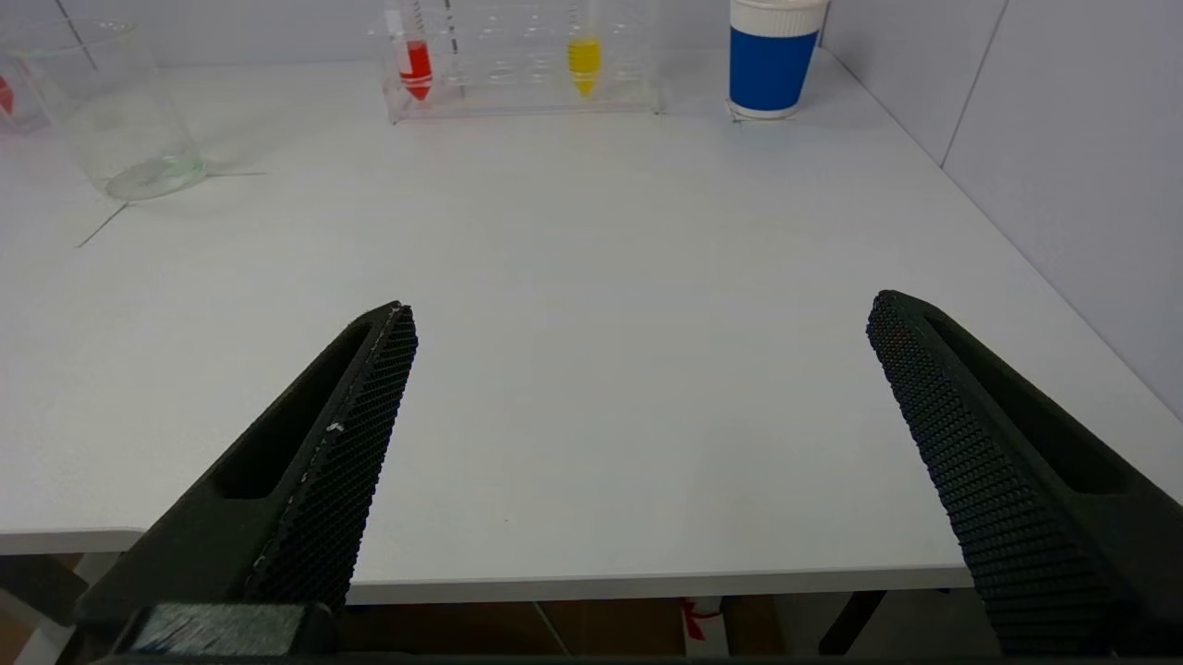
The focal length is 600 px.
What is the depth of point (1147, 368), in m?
0.276
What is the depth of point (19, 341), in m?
0.318
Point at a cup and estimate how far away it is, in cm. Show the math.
Location: (79, 56)
Endpoints: (62, 134), (157, 70)
Span in pixels = √((157 - 62)² + (134 - 70)²) = 115 px
Actual span ≈ 7.4 cm
Depth = focal length · actual span / span in pixels = 600 · 7.4 / 115 = 38.6 cm
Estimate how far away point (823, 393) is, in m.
0.277
